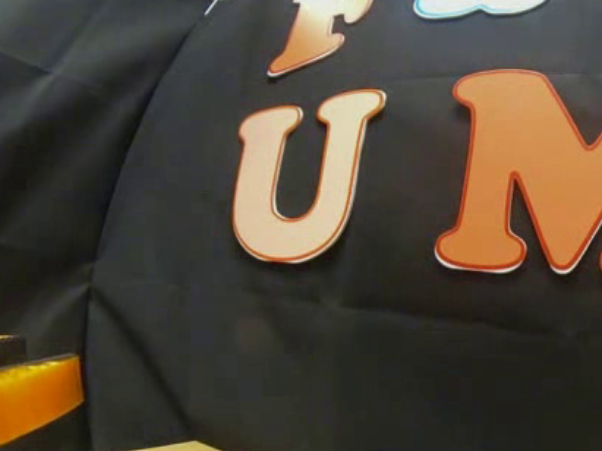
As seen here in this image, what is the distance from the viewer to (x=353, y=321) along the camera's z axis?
59.3 centimetres

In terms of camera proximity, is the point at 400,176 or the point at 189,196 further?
the point at 189,196

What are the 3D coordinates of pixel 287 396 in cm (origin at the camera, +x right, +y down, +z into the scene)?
(-3.0, 27.3, 64.3)

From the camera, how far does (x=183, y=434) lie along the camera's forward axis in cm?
75.3

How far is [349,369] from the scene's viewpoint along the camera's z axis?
0.584m

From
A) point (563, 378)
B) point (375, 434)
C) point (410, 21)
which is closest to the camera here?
point (563, 378)

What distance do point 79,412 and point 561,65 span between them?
1022 mm

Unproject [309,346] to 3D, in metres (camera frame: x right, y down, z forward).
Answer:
(0.009, 0.186, 0.631)

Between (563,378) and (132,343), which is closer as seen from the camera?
(563,378)

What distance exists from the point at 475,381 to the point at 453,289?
12.6 centimetres

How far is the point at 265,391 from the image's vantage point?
67.1 centimetres

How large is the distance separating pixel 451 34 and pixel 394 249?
37.3 cm

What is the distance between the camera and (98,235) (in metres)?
0.925

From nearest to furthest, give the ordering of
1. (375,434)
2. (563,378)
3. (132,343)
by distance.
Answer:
(563,378), (375,434), (132,343)

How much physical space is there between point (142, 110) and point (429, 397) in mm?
920

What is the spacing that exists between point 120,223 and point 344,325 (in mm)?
600

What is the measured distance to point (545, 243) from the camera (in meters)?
0.455

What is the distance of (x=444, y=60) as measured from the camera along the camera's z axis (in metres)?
0.611

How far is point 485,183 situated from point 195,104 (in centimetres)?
66.1

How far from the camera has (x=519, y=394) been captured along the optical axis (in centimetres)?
44.1

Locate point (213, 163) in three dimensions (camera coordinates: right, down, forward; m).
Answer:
(-0.166, -0.132, 0.848)

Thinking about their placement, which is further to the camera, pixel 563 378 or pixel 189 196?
pixel 189 196

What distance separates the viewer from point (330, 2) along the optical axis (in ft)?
2.687
